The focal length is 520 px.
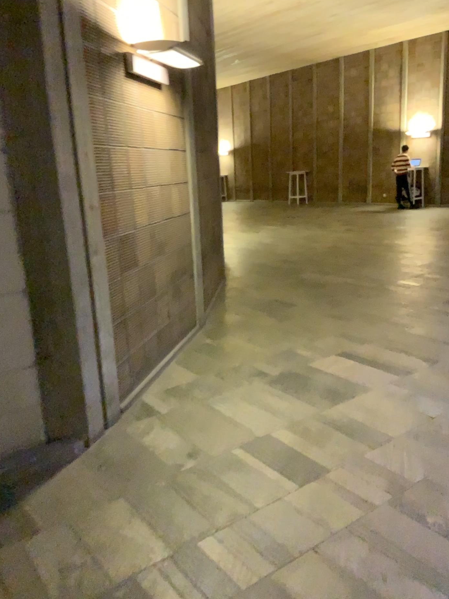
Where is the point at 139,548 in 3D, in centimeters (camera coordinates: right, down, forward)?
(-33, 95, 202)

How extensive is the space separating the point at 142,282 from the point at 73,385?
3.22 ft

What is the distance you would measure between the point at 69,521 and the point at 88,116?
6.45 ft

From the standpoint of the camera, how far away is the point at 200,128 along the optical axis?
482 cm

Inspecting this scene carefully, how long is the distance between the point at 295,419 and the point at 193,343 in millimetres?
1573

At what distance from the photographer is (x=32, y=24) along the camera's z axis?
2326 mm

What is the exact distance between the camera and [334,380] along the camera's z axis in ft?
11.5

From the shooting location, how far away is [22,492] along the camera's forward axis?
2.42 meters

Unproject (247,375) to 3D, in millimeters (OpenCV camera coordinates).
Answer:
(158, 532, 3677)

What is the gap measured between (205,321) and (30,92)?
2892 millimetres

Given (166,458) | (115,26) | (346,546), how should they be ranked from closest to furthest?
1. (346,546)
2. (166,458)
3. (115,26)

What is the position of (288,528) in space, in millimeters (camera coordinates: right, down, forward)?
(254, 912, 2093)

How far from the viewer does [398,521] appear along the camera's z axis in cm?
210

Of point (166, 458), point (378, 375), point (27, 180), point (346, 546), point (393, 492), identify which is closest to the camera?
point (346, 546)

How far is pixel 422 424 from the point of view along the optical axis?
2.86 meters

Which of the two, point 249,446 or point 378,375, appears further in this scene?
point 378,375

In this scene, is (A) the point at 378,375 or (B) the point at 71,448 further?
(A) the point at 378,375

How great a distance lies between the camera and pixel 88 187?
8.89 ft

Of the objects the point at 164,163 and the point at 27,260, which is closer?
the point at 27,260

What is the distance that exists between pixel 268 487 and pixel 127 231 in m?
1.72

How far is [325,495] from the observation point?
229cm

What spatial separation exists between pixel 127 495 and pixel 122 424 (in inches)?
27.3

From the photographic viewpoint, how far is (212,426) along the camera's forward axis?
2.96 meters
